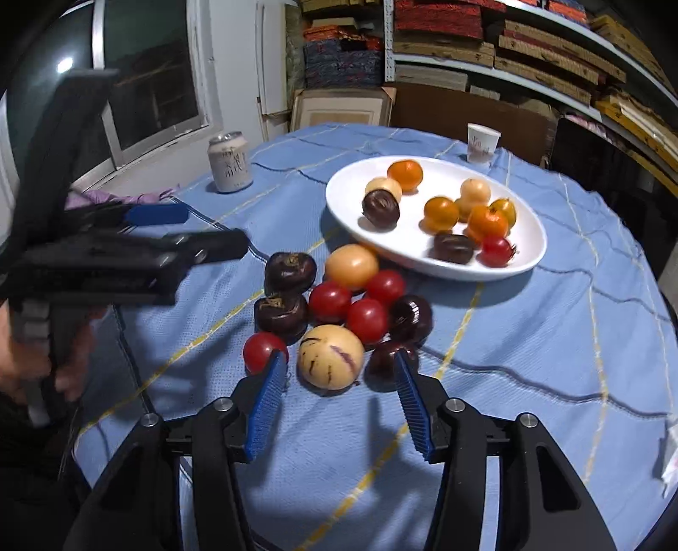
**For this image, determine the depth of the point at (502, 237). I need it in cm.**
21.1 cm from the camera.

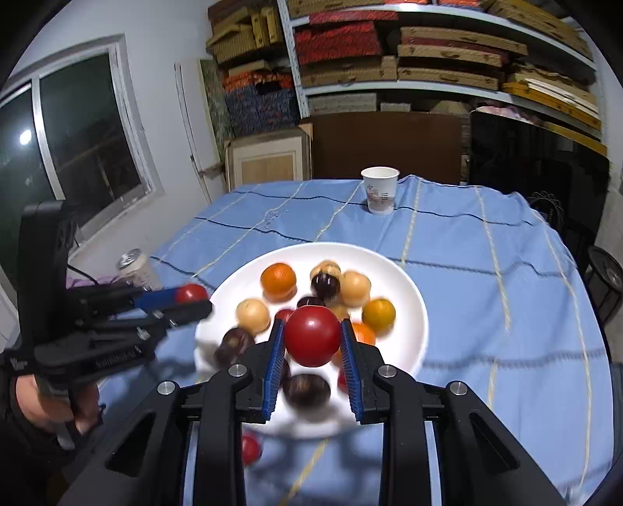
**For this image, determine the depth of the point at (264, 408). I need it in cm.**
6.6 cm from the camera.

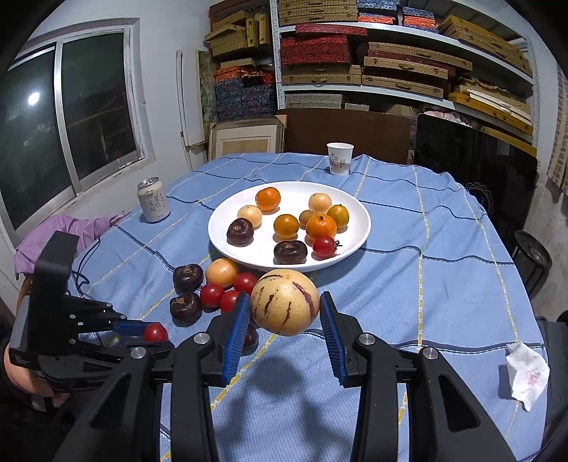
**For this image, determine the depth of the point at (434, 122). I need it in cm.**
88.8 cm from the camera.

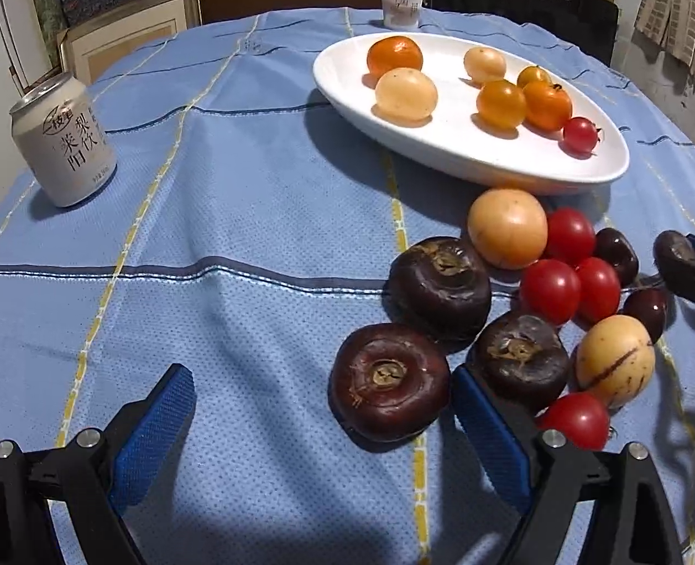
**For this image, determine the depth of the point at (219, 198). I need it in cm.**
17.7 cm from the camera.

